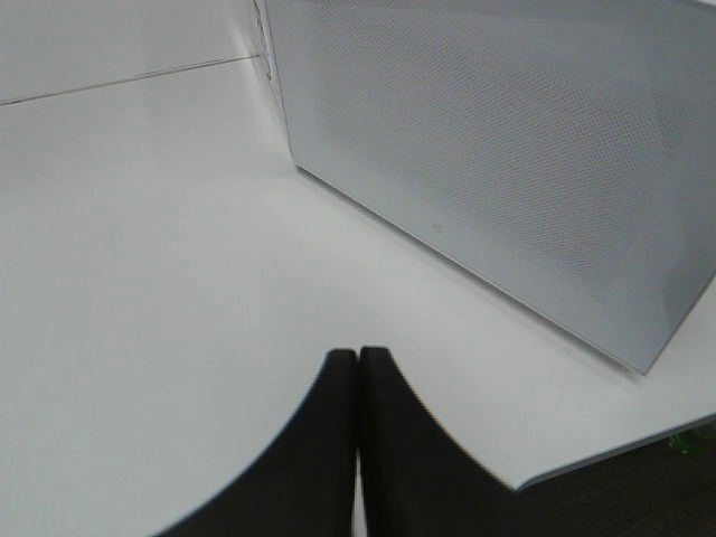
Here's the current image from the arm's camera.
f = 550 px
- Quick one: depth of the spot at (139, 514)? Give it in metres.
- around 0.341 metres
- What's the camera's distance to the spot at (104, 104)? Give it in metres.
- around 0.667 metres
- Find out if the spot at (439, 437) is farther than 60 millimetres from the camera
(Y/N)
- Y
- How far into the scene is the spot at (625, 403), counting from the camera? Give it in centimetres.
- around 37.2 centimetres
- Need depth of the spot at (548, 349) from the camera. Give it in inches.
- around 15.8 inches
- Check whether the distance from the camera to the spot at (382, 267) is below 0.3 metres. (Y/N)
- N
